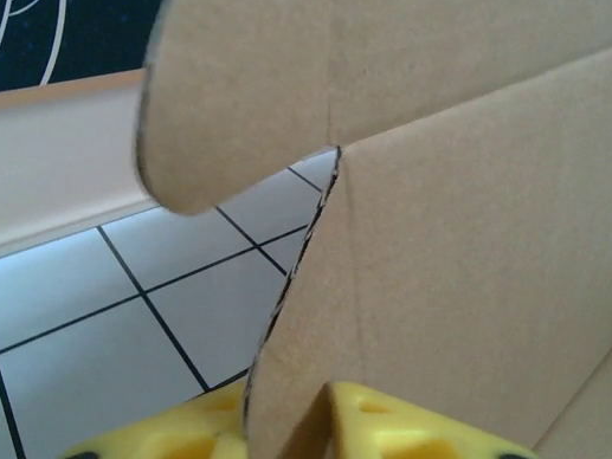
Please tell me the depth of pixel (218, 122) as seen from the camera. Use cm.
6.1 cm
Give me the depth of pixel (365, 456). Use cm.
6.4 cm
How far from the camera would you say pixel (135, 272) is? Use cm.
35.5 cm
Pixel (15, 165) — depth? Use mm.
369 mm
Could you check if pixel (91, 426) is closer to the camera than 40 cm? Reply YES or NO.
YES
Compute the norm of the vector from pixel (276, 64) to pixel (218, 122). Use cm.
1.2 cm
